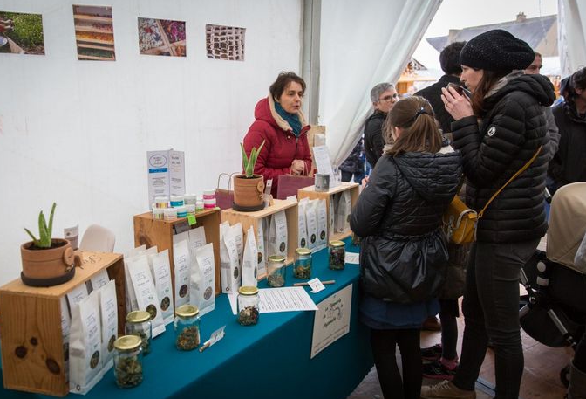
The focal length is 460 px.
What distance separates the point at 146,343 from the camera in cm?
126

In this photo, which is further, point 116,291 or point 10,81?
point 10,81

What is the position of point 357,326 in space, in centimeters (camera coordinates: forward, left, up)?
(196, -27, -54)

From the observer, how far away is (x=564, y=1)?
325cm

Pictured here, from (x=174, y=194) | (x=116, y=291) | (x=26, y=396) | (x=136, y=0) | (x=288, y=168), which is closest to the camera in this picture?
(x=26, y=396)

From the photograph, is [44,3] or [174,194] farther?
[44,3]

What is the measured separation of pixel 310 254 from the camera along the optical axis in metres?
1.86

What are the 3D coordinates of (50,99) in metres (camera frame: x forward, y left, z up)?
(2.17, 1.14, 0.47)

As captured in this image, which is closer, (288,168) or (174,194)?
(174,194)

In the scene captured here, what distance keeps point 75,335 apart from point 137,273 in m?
0.26

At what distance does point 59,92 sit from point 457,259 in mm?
2028

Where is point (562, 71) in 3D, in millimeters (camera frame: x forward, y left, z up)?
(3390, -1980, 941)

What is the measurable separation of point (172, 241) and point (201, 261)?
0.12 m

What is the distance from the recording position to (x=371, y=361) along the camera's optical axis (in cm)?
217

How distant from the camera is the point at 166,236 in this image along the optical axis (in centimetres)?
142

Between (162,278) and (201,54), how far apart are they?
1.75 metres

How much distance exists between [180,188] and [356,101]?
2.27 m

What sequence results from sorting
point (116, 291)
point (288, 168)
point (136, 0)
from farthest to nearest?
point (288, 168) → point (136, 0) → point (116, 291)

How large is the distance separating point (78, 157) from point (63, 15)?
66 cm

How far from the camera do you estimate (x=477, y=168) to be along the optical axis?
1.68 m

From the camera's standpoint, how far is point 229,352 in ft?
4.22

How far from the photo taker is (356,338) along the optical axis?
6.45ft

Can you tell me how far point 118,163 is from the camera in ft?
8.12
